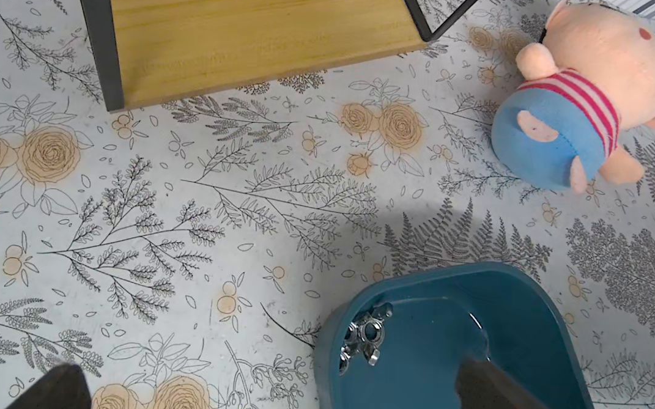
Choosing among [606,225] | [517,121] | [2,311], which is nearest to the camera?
[2,311]

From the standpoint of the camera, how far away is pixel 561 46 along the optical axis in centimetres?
37.5

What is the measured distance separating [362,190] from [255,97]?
0.11 metres

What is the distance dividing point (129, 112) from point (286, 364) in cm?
19.8

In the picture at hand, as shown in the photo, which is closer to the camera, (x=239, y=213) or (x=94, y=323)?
(x=94, y=323)

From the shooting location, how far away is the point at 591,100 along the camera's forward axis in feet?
1.16

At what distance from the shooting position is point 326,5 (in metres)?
0.36

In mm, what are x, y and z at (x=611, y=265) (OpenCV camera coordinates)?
(242, 45, 417)

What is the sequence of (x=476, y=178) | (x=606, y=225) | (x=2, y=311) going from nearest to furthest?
1. (x=2, y=311)
2. (x=476, y=178)
3. (x=606, y=225)

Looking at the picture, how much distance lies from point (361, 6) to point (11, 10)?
0.29 m

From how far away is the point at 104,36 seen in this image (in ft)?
0.60

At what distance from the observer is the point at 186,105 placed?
0.30 m

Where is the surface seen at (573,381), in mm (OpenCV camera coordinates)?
(145, 97, 295)

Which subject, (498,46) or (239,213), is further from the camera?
(498,46)

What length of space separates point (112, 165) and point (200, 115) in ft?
0.24

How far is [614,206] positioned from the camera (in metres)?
0.43

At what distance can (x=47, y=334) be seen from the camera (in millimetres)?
238

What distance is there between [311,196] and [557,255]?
22.2 cm

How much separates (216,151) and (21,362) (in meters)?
0.17

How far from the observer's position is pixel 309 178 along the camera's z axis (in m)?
0.32

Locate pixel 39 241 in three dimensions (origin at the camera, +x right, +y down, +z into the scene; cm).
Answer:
(-18.4, 2.2, 24.4)

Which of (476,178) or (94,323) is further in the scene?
(476,178)

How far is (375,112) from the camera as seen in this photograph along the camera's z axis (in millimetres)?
360
